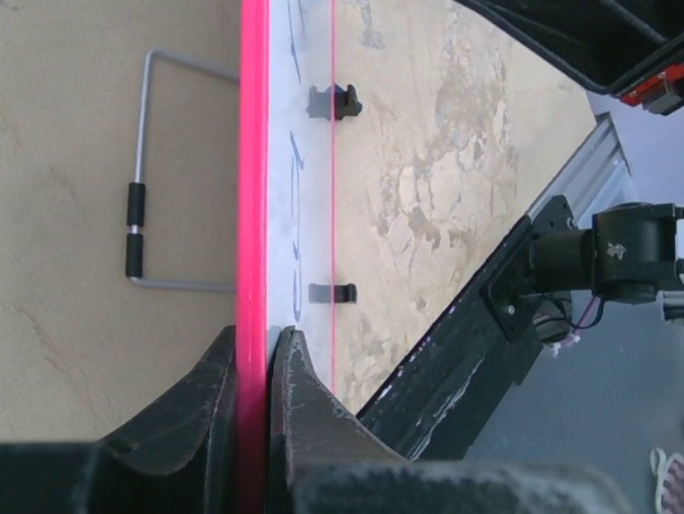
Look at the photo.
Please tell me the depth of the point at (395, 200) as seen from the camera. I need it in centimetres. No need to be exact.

50 centimetres.

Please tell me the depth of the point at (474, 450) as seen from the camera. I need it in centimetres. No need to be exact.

54 centimetres.

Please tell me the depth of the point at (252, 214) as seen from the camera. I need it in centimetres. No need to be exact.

11 centimetres.

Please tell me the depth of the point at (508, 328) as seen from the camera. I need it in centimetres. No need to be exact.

59 centimetres.

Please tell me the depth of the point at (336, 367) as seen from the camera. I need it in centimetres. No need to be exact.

44 centimetres.

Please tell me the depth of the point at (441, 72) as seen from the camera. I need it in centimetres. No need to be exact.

57 centimetres.

